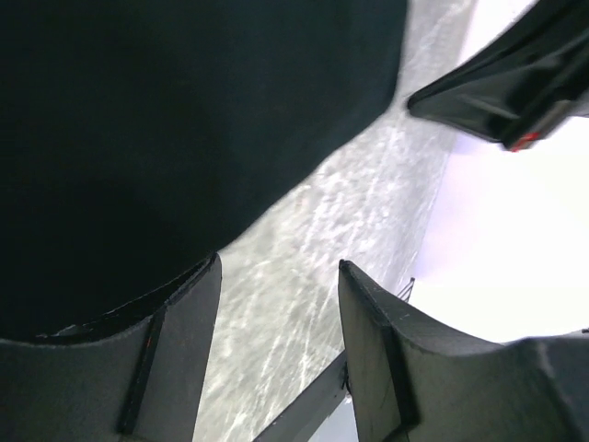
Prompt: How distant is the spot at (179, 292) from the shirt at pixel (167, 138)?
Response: Taking depth into account, the shirt at pixel (167, 138) and the spot at (179, 292) are 6.6 cm apart.

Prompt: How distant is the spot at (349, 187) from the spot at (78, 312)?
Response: Taking depth into account, the spot at (78, 312) and the spot at (349, 187) are 26.4 cm apart.

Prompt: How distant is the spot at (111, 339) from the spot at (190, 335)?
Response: Taking depth into account, the spot at (190, 335) and the spot at (111, 339) are 4.4 cm apart.

